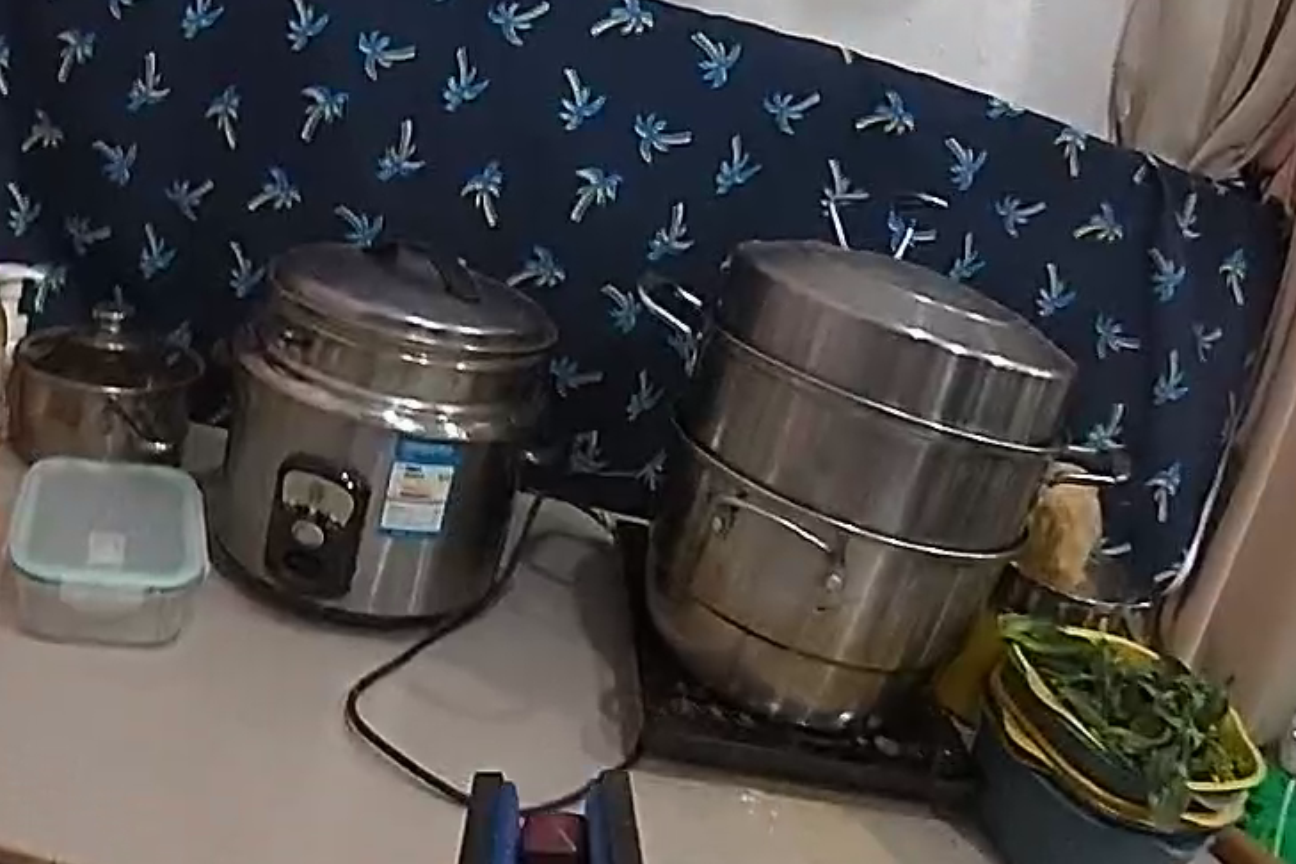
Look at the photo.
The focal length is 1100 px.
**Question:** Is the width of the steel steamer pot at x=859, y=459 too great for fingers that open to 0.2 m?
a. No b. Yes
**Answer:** b

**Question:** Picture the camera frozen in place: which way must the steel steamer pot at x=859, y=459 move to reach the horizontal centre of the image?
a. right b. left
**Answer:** b

